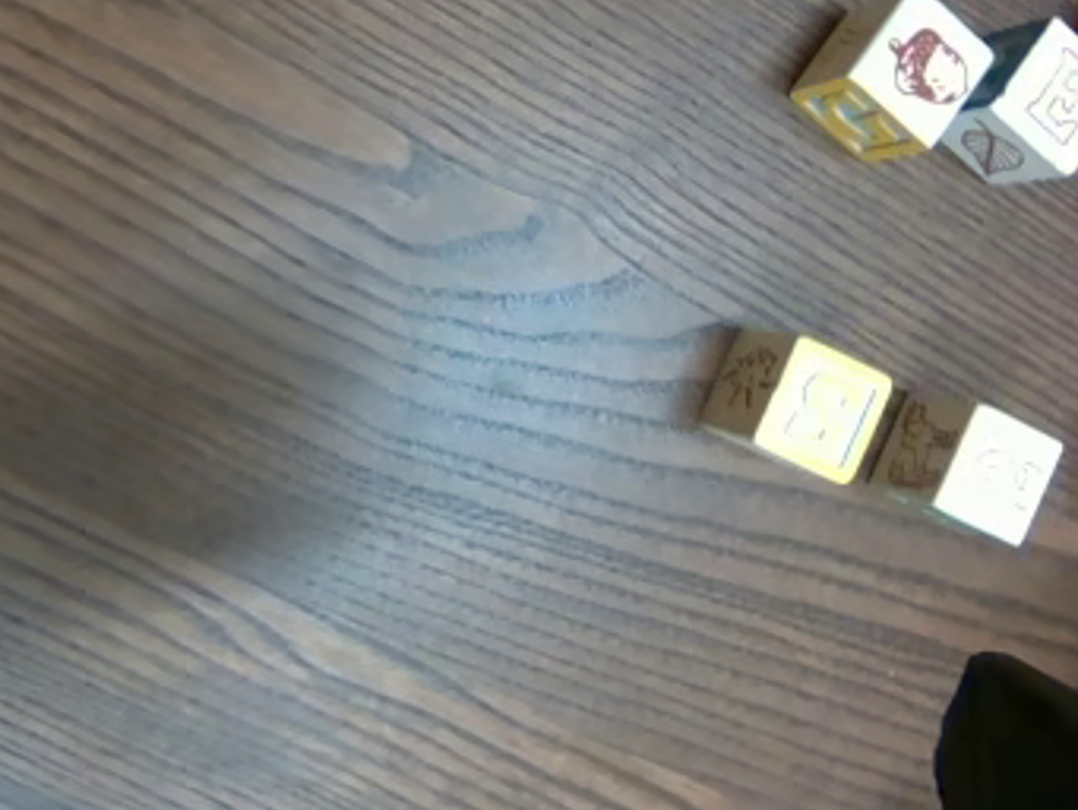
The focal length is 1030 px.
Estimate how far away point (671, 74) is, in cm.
28.1
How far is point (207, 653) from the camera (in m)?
0.270
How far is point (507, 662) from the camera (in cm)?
28.5
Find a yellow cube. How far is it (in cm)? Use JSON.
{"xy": [801, 403], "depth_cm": 26.1}
